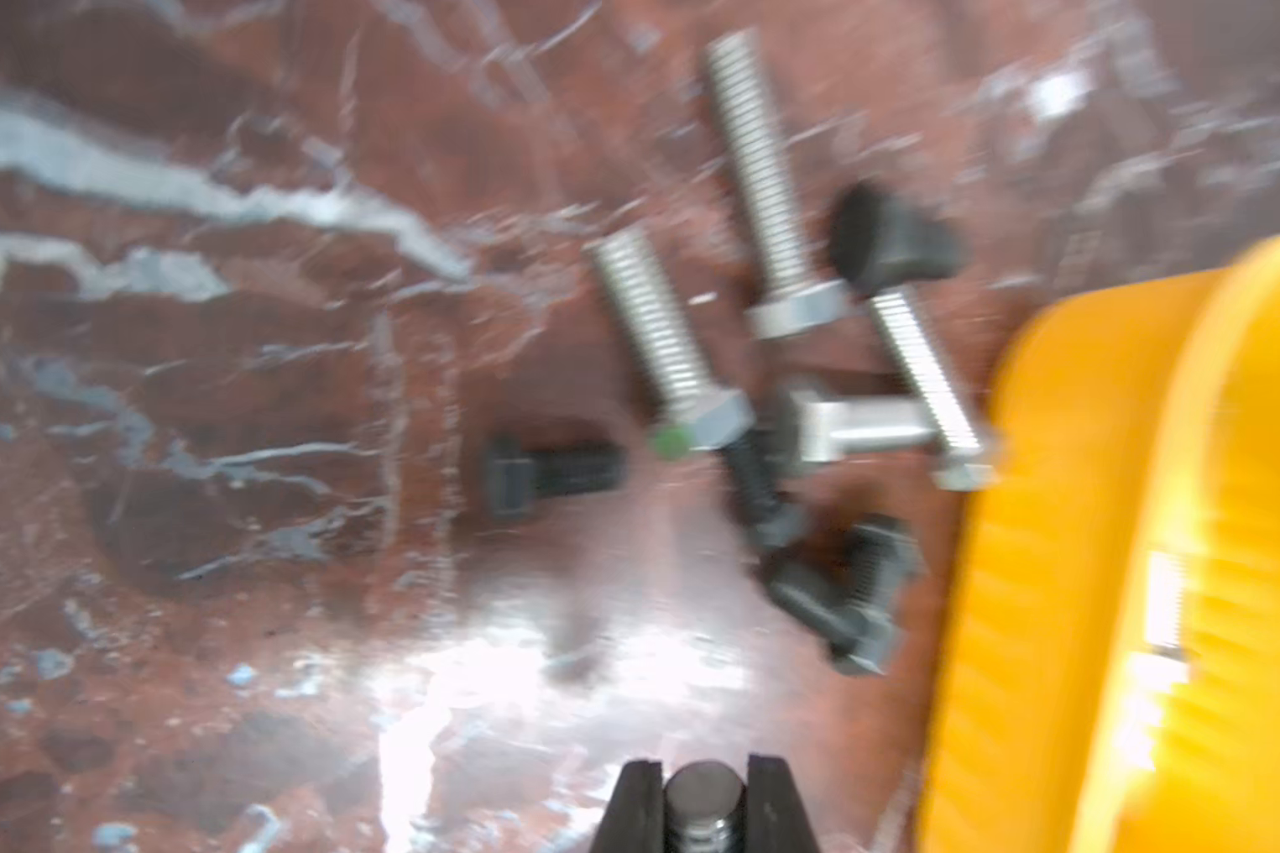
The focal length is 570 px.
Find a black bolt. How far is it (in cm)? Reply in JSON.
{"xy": [553, 479], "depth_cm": 12.9}
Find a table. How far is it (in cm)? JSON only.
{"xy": [166, 535], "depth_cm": 11.2}
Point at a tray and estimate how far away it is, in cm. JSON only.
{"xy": [1081, 578], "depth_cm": 15.1}
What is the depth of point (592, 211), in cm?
13.4
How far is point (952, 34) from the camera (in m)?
0.165
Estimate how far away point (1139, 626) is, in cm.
13.7
